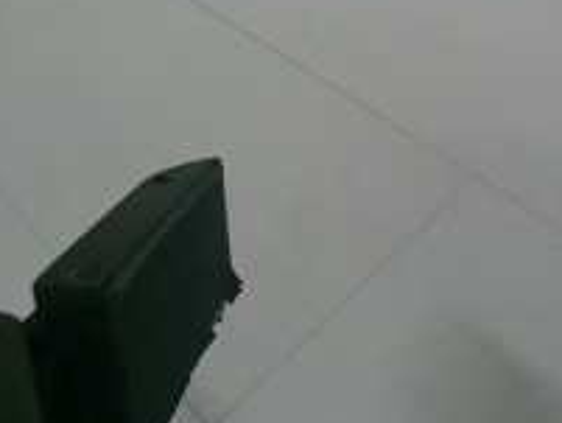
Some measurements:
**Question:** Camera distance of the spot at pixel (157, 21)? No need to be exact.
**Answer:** 0.23 meters

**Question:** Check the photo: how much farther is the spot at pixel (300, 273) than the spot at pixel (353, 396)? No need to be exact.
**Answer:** 0.02 meters

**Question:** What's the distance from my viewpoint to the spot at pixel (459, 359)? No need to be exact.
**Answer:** 0.13 meters

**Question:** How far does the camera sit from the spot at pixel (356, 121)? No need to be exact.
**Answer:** 0.18 meters

